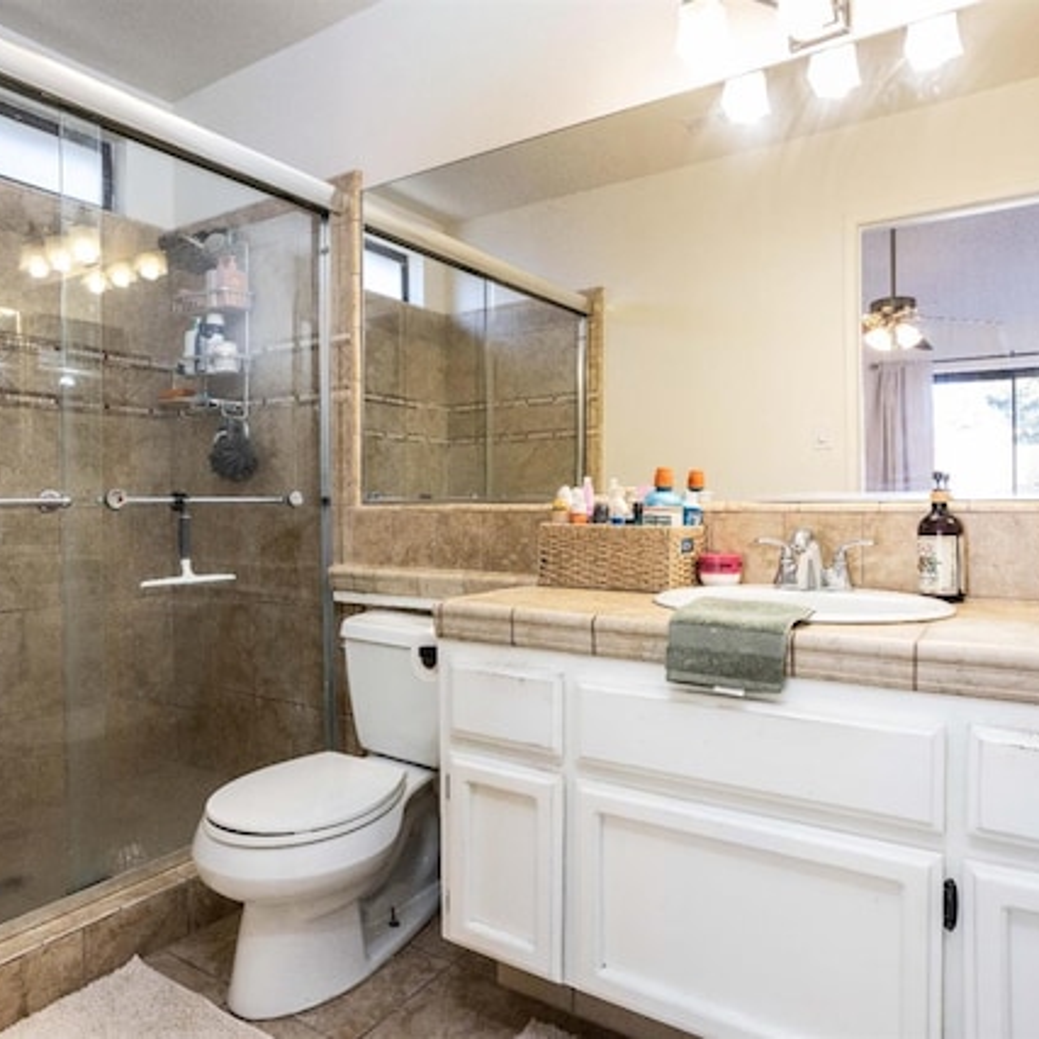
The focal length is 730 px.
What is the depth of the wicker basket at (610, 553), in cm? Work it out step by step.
Endpoints: (538, 544), (703, 550)
Real size ≈ 34.5 cm
Apparent size = √((703 − 538)² + (550 − 544)²) = 165 px
Depth = focal length × real size ÷ apparent size = 730 × 34.5 ÷ 165 = 152.6 cm
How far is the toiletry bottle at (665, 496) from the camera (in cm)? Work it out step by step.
Endpoints: (662, 466), (662, 526)
Real size ≈ 12.9 cm
Apparent size = 526 − 466 = 60 px
Depth = focal length × real size ÷ apparent size = 730 × 12.9 ÷ 60 = 156.9 cm
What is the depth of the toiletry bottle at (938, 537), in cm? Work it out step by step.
Endpoints: (939, 471), (942, 600)
Real size ≈ 23.7 cm
Apparent size = √((942 − 939)² + (600 − 471)²) = 129 px
Depth = focal length × real size ÷ apparent size = 730 × 23.7 ÷ 129 = 134.1 cm
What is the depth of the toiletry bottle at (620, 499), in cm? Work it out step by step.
Endpoints: (617, 479), (621, 525)
Real size ≈ 10.3 cm
Apparent size = √((621 − 617)² + (525 − 479)²) = 46 px
Depth = focal length × real size ÷ apparent size = 730 × 10.3 ÷ 46 = 163.5 cm
